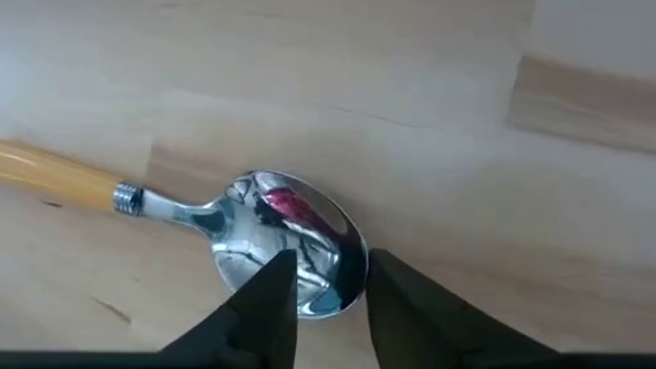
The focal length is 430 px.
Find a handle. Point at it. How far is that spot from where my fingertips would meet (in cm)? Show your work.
Where the fingertips would meet: at (330, 270), depth ~ 10.9 cm
Handle: at (13, 162), depth ~ 17.9 cm
Ahead = object depth - fingertip depth = 17.9 - 10.9 = 7.0 cm
Right of the fingertips ~ -12.7 cm
Down from the fingertips ~ -3.4 cm
Total distance = sqrt(ahead**2 + right**2 + down**2) = sqrt(7.0**2 + (-12.7)**2 + (-3.4)**2) = 14.9 cm
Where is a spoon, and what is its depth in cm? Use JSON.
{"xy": [270, 215], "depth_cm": 11.6}
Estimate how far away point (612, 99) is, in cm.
9.6
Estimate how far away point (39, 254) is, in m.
0.18
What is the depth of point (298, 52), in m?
0.13
